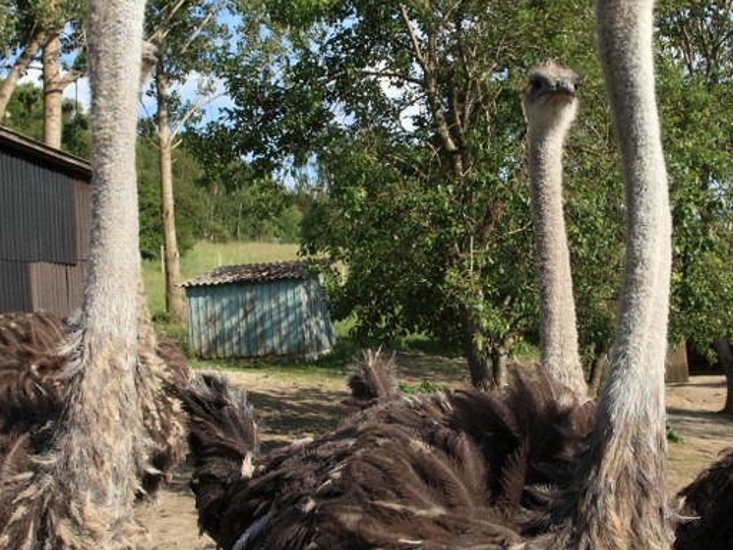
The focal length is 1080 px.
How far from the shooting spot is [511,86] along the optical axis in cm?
804

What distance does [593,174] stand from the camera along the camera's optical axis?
798 cm

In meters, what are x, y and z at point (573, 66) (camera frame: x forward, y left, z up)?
(8.01, -1.55, 1.56)

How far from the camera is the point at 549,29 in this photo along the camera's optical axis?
319 inches

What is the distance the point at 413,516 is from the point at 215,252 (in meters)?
38.4

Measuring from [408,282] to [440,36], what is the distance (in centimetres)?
196

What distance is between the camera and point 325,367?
68.4ft

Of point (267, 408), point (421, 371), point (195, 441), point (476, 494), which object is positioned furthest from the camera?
point (421, 371)

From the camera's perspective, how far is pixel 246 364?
2188 cm

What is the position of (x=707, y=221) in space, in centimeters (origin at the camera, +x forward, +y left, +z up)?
(987, -317, 50)

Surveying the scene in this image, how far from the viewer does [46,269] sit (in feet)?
43.6

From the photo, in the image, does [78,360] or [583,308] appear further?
[583,308]

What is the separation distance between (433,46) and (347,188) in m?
1.45

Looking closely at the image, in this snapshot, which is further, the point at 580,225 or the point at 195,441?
the point at 580,225

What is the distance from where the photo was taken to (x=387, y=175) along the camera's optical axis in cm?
804

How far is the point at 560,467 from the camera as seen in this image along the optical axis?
2.76 metres

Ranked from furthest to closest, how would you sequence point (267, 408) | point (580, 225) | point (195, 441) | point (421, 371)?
point (421, 371)
point (267, 408)
point (580, 225)
point (195, 441)

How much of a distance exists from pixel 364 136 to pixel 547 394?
5.54 m

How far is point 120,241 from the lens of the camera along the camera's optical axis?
3141 mm

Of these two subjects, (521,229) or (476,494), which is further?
(521,229)

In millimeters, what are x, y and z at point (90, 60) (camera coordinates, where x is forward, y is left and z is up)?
(3331, 832, 648)

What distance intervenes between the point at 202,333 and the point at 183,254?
51.9 feet

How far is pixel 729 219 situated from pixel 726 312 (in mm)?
1745
